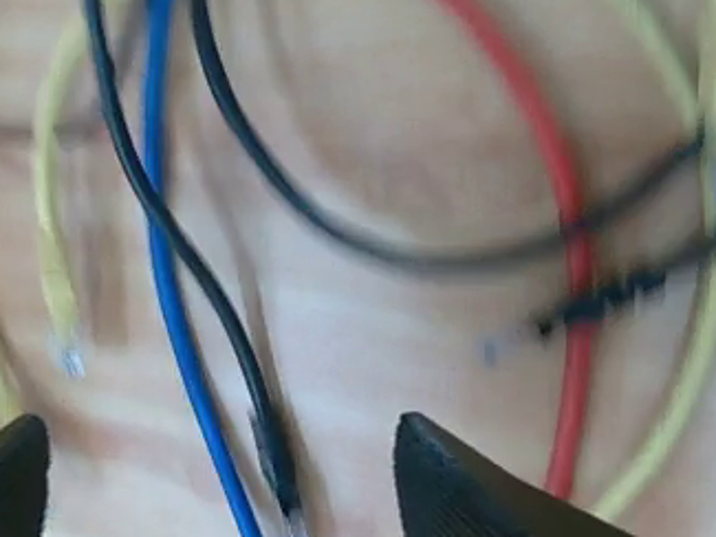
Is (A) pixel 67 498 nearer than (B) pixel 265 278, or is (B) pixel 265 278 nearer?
(B) pixel 265 278

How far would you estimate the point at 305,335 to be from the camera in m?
0.25

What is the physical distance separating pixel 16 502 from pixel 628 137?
0.17 meters

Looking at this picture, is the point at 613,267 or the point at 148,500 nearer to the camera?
the point at 613,267

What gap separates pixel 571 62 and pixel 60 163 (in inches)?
6.02

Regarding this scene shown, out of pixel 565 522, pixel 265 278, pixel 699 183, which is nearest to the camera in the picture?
pixel 565 522

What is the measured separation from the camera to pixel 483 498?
11.1 cm

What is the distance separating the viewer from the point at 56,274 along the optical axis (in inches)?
10.30

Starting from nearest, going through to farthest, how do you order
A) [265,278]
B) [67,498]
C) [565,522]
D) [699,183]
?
1. [565,522]
2. [699,183]
3. [265,278]
4. [67,498]

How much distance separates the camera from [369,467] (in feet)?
0.80

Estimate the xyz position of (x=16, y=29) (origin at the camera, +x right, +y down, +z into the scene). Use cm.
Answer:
(-10.9, -7.7, 26.5)

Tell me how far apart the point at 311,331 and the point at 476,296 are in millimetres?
47

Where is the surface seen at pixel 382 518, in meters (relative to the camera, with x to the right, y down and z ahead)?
(0.007, 0.072, 0.245)

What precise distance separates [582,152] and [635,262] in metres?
0.03

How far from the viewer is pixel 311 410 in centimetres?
24.8

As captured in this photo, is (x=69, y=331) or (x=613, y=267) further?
(x=69, y=331)

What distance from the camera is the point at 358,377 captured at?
0.24 m

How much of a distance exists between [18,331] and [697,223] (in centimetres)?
20.4

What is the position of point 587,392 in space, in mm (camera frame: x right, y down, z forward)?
(58, 32, 227)

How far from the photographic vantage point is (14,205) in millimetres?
271

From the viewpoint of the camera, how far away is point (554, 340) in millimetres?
228

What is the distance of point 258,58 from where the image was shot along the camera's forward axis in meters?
0.24

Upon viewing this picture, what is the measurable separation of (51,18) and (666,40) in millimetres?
175
